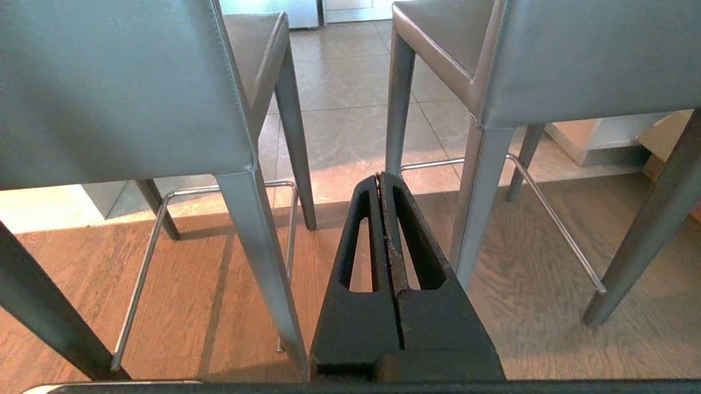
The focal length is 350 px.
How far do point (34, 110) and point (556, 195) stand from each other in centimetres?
118.1

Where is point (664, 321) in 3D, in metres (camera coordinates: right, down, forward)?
(0.677, 0.266, 0.764)

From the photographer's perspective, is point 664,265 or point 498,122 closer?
point 498,122

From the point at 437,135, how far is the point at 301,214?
2.010 feet

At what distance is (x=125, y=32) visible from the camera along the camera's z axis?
0.246 metres

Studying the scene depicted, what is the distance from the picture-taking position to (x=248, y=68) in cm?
42.9

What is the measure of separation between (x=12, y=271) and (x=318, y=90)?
1.369m

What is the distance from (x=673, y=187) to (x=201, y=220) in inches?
41.59

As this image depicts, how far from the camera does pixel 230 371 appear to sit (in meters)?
0.710

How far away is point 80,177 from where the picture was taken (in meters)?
0.329

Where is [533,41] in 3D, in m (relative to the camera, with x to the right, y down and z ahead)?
(0.172, -0.154, 0.336)

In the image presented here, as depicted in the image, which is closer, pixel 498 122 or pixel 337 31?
pixel 498 122

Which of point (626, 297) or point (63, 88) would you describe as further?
point (626, 297)

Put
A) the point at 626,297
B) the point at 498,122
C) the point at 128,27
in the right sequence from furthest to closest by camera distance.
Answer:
the point at 626,297
the point at 498,122
the point at 128,27

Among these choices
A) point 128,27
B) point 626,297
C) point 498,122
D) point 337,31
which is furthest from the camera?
point 337,31

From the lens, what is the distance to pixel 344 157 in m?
1.246

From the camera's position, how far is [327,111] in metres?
1.485

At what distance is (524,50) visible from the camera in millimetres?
342

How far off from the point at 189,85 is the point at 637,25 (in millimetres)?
420

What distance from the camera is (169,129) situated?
30.3cm

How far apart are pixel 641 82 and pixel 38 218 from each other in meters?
1.451

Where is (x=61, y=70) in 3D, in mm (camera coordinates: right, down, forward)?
(-221, -98, 260)

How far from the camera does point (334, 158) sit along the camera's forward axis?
1.242 metres
